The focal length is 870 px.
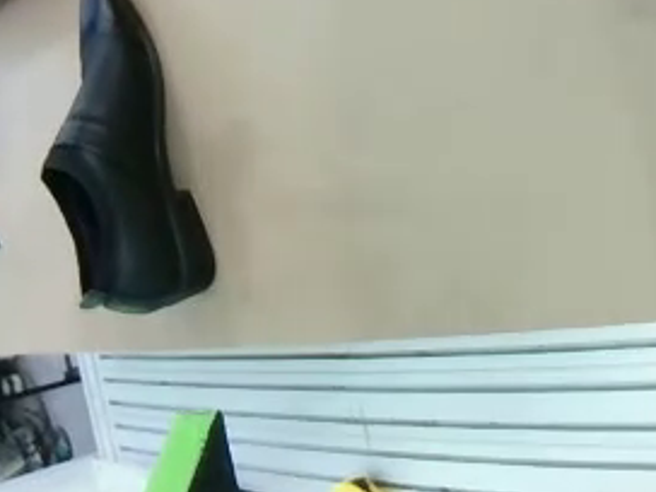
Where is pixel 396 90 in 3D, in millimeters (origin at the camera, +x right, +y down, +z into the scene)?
(40, -91, 509)

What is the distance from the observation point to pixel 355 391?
783 millimetres

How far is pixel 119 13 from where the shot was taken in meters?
0.656

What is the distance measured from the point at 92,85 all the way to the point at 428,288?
298 mm

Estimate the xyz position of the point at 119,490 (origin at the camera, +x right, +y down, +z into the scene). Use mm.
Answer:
(-266, 307, 1057)

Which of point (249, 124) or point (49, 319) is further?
point (49, 319)

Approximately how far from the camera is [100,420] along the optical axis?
1.145 metres

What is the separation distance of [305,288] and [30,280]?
0.434 metres

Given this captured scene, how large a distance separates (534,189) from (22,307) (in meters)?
0.661

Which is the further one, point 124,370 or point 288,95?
point 124,370

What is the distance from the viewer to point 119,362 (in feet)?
3.551

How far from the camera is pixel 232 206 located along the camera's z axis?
0.635m

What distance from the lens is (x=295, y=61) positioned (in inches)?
22.26

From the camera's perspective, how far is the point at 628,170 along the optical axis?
0.412 m

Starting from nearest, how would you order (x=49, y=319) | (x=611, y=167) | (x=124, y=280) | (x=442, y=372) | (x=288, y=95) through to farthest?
1. (x=611, y=167)
2. (x=288, y=95)
3. (x=124, y=280)
4. (x=442, y=372)
5. (x=49, y=319)

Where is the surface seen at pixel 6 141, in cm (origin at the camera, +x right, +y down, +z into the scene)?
(-34.9, -10.6, 89.9)

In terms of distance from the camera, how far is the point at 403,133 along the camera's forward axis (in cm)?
51.1

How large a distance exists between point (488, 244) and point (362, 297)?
107 mm

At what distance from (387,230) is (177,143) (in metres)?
0.219

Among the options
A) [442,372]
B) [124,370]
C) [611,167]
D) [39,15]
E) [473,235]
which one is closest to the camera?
[611,167]

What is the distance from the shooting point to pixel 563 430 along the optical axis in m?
0.631

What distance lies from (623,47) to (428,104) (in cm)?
12.7

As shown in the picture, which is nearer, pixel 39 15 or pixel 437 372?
pixel 437 372
